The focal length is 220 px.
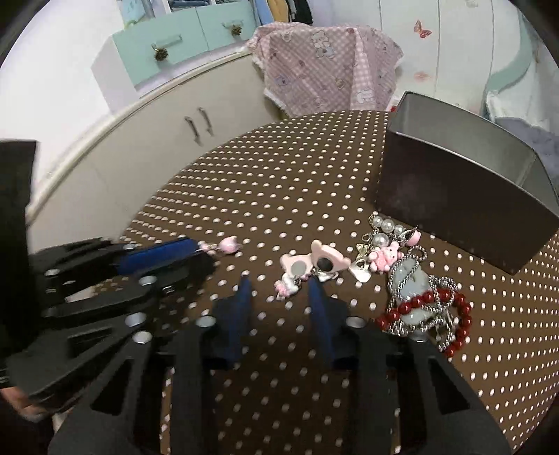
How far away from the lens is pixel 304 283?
5.23 inches

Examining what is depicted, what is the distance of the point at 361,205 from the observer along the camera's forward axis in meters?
0.162

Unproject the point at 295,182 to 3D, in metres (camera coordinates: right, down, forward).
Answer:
(0.015, -0.042, 0.191)

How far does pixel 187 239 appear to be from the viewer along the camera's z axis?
0.152m

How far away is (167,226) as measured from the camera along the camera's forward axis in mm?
190

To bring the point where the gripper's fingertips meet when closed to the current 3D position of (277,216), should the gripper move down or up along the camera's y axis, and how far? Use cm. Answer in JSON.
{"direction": "up", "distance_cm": 4.6}

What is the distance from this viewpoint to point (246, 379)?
0.334 feet

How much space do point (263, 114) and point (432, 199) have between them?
102.1 cm

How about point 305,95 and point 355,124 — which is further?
point 305,95

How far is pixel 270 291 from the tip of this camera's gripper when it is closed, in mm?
9

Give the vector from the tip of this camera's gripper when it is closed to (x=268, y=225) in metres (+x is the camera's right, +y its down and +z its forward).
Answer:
(-0.009, -0.039, 0.038)

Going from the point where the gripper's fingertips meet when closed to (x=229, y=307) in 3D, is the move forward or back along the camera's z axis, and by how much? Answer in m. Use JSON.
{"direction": "back", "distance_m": 0.034}

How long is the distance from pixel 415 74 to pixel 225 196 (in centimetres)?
156.5

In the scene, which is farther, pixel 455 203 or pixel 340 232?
pixel 340 232

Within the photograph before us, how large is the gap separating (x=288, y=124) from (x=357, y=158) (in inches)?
4.53

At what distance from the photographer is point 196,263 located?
0.136 m

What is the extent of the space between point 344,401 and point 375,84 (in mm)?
1136

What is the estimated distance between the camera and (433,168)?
9.2cm

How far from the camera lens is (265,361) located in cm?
10.8

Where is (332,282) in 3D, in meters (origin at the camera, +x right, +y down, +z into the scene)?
(0.034, 0.034, 0.131)

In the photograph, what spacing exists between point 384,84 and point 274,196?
116.8 centimetres

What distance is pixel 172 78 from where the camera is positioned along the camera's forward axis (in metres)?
0.590

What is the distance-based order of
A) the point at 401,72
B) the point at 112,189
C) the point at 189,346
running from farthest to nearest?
the point at 401,72
the point at 112,189
the point at 189,346

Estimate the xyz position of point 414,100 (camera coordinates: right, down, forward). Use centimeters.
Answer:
(11.5, -10.9, 13.3)

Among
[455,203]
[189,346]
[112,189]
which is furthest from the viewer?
[112,189]

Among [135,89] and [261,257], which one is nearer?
[261,257]

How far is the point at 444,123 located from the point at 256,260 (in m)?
0.196
